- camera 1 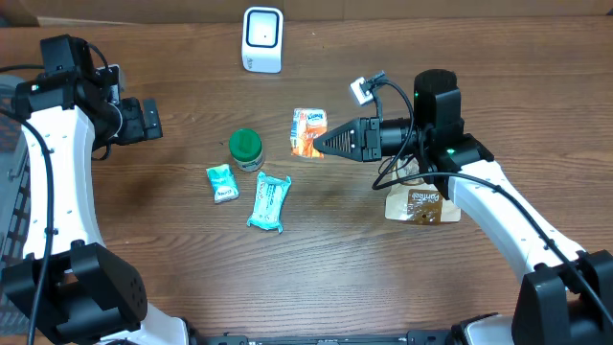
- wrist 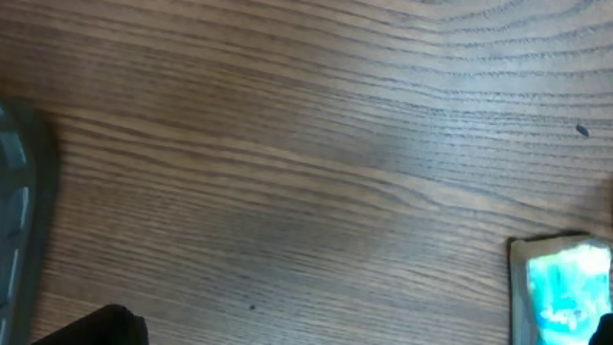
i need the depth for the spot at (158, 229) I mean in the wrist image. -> 0.283 m.
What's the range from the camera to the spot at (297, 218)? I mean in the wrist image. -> 0.274 m.
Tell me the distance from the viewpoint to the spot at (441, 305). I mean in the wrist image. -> 0.273 m.
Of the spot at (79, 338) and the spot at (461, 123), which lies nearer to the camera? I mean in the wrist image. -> The spot at (79, 338).
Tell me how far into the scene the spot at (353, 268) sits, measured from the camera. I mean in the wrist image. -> 0.275 m.
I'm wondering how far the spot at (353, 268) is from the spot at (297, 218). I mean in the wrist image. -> 0.045 m.
